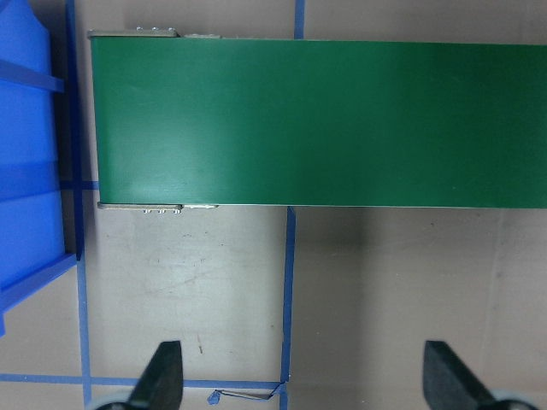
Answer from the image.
So how far away from us is point (x=143, y=395) in this picture in cm? Answer in JSON.
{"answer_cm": 11.0}

distance camera point (x=200, y=56)
(Unit: cm) Answer in JSON.
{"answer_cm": 35.7}

Out of point (x=88, y=236) and point (x=141, y=196), which one is the farther away? Answer in JSON.
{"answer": "point (x=88, y=236)"}

Find the depth of point (x=495, y=319). (Unit: cm) Answer in JSON.
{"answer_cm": 47.3}

Farther one, point (x=162, y=322) or point (x=421, y=191)? Answer in JSON.
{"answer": "point (x=162, y=322)"}

